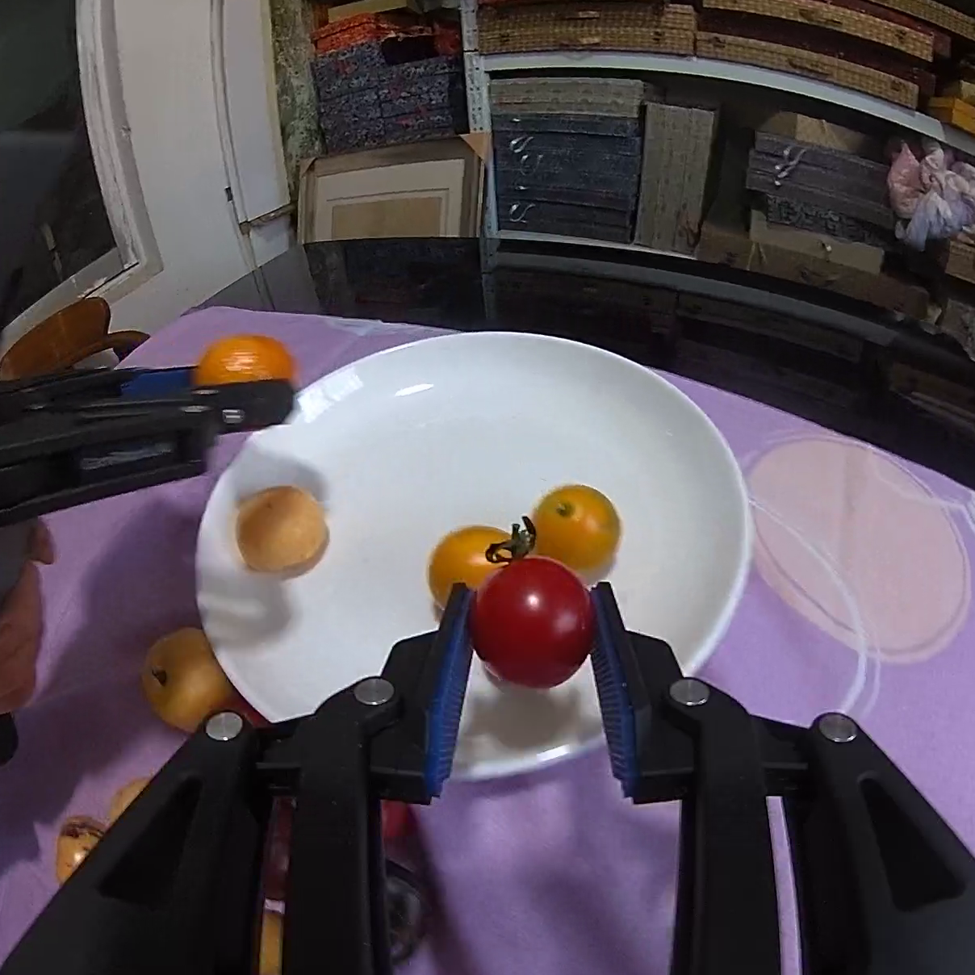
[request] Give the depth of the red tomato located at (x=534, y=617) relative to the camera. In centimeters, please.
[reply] approximately 10.2 centimeters
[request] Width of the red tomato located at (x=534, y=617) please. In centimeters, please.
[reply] approximately 2.8 centimeters
